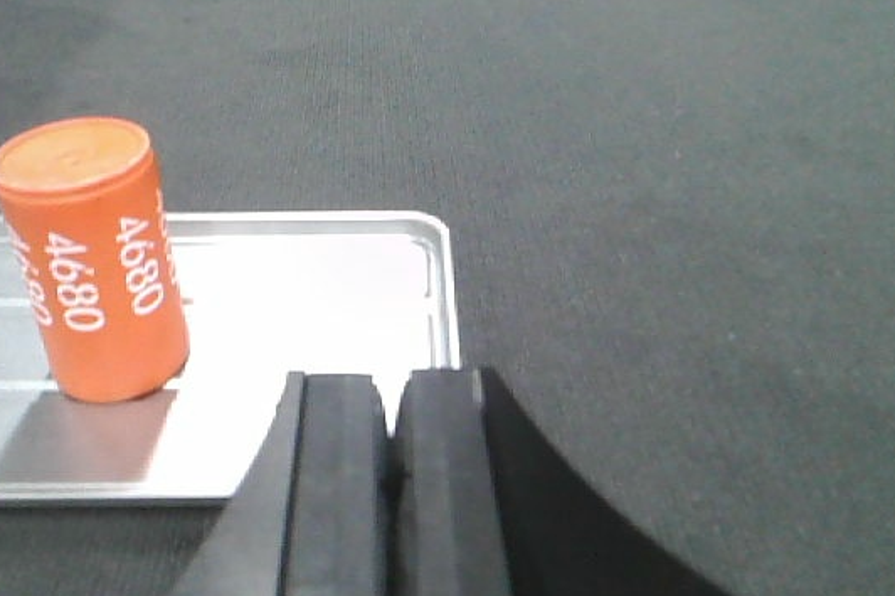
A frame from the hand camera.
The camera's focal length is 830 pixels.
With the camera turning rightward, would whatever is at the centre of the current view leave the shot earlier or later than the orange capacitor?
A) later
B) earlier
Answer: A
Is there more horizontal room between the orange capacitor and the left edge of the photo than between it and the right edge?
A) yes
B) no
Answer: B
